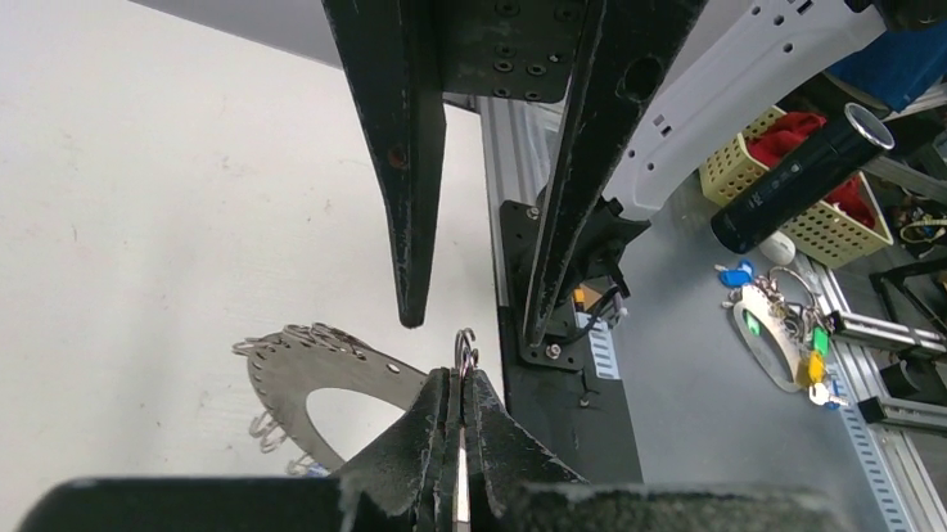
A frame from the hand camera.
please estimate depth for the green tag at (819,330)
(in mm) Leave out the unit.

729

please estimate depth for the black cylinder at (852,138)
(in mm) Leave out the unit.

610

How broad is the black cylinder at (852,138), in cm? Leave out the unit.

6.5

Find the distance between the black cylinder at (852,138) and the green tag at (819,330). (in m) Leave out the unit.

0.250

